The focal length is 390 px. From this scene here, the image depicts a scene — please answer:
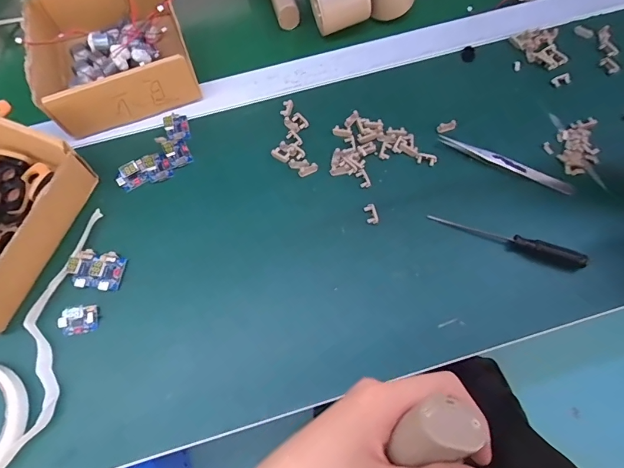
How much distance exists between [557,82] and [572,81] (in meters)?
0.014

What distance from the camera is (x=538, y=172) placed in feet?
1.200

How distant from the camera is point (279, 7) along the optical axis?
44.5cm

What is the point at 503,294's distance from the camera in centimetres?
33.2

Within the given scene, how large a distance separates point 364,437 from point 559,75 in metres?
0.408

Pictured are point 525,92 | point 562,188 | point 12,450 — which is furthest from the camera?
point 525,92

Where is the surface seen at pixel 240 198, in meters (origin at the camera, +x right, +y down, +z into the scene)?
(-0.068, -0.034, 0.379)

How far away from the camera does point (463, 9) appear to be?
45.5 centimetres

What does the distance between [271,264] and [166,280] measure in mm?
96

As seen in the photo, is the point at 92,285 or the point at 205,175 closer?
the point at 92,285

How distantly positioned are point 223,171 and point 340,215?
125 millimetres

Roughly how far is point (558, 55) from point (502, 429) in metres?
0.396

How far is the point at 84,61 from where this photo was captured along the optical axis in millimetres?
427

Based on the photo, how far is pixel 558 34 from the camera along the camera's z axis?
1.397ft

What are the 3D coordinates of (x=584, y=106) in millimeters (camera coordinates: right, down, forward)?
(288, -135, 416)

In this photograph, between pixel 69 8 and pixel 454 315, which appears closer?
pixel 454 315

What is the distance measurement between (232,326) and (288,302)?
56mm

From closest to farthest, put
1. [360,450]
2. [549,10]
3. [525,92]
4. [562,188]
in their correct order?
1. [360,450]
2. [562,188]
3. [525,92]
4. [549,10]

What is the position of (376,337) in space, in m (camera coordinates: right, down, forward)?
(0.056, 0.090, 0.341)

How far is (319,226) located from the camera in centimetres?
36.3

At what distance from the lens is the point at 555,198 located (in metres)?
0.362

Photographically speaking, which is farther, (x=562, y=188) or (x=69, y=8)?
(x=69, y=8)

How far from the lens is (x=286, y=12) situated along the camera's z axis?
442 mm
